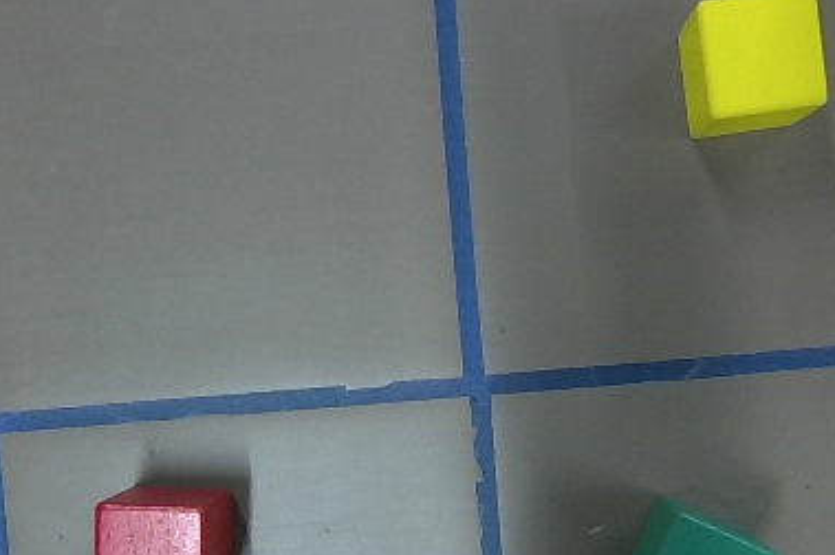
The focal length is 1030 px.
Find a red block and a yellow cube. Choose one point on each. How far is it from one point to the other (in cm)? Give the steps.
Red block: pixel (164, 538), depth ≈ 45.7 cm
Yellow cube: pixel (752, 47), depth ≈ 43.1 cm
Difference across the image ≈ 32.9 cm
Depth difference = 45.7 - 43.1 = 2.6 cm
Distance = sqrt(difference across the image^2 + depth difference^2) = sqrt(32.9^2 + 2.6^2) = 33.0 cm
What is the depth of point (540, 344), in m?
0.49
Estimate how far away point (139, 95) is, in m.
0.47
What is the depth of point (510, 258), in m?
0.48
